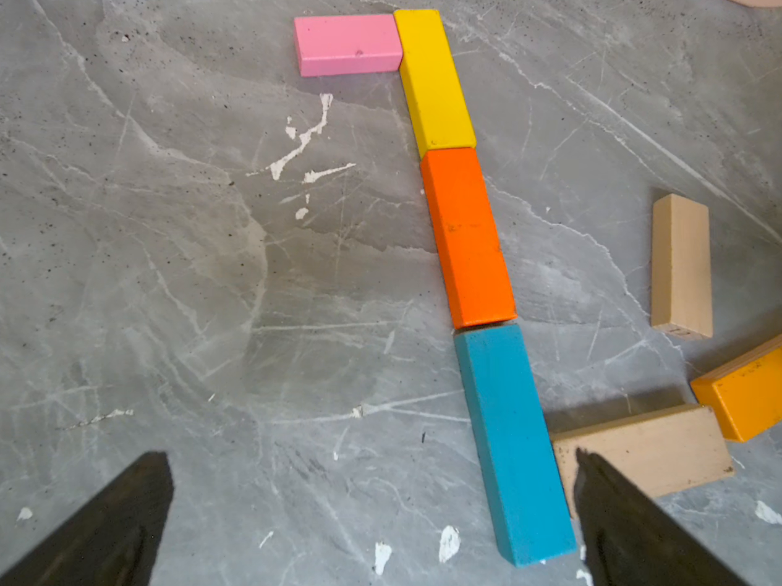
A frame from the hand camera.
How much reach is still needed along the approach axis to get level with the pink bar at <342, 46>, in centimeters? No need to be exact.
20 cm
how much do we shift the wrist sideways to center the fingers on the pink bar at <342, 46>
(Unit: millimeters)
12 mm to the left
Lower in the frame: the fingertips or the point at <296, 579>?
the point at <296, 579>
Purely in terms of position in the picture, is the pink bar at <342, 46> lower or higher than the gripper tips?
higher
